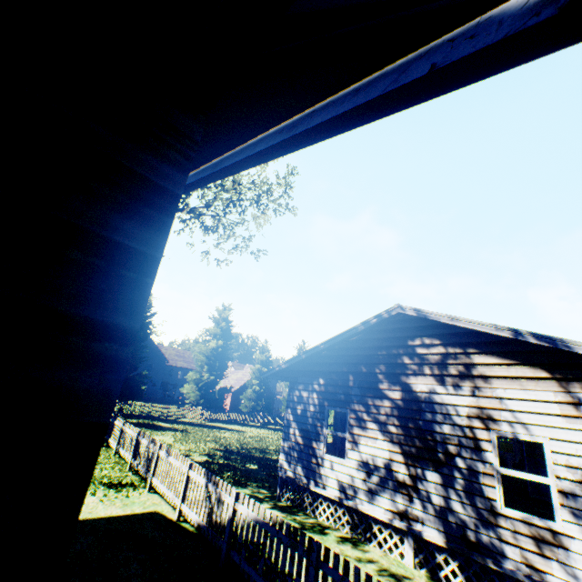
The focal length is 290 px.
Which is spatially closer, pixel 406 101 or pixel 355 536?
pixel 406 101

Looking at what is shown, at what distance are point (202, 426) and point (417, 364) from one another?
23787 millimetres

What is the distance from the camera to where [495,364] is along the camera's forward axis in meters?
7.09

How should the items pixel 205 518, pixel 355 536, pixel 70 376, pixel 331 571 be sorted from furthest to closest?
pixel 355 536 > pixel 205 518 > pixel 331 571 > pixel 70 376

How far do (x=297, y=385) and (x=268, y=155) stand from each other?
35.8 ft

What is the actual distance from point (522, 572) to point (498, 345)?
444 centimetres

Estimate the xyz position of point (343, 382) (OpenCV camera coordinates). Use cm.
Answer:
(182, 318, 1012)

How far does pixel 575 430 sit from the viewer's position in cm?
577

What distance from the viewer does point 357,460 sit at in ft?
28.9

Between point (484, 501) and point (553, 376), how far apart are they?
10.2 feet

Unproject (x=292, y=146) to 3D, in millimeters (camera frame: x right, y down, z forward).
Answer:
(7, -792, 1600)

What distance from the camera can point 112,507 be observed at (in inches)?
316

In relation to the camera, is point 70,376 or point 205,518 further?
point 205,518

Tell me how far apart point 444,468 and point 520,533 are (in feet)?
5.36

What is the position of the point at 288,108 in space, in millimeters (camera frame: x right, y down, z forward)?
(-12, -946, 1510)

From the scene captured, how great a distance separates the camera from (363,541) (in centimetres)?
811

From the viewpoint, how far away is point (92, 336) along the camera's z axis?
2.59ft

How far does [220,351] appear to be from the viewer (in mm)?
34438

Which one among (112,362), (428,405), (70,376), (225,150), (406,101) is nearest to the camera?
(70,376)

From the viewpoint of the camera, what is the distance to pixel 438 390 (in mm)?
7816

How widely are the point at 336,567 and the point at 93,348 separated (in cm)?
556

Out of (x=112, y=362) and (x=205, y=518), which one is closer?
(x=112, y=362)

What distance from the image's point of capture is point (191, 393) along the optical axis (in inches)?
1268
